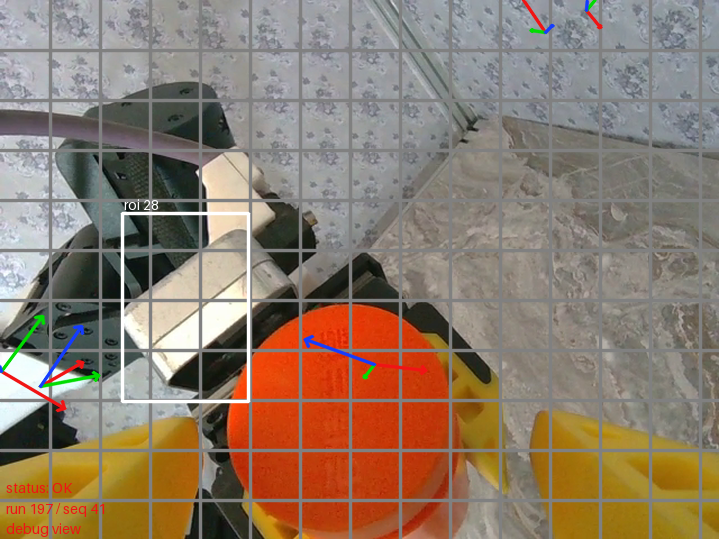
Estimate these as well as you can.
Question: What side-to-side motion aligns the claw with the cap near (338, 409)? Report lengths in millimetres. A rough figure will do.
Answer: left 6 millimeters

